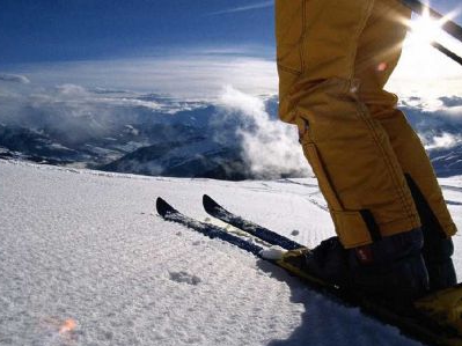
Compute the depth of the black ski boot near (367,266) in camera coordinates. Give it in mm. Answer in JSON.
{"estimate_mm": 1206}
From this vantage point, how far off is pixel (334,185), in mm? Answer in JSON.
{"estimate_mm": 1182}
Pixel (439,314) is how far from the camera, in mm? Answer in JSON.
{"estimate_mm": 1125}
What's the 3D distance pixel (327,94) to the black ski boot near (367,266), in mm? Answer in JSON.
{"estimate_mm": 360}
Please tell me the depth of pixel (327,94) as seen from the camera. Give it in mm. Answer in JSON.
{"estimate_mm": 1178}
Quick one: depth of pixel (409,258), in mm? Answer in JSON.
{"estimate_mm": 1181}
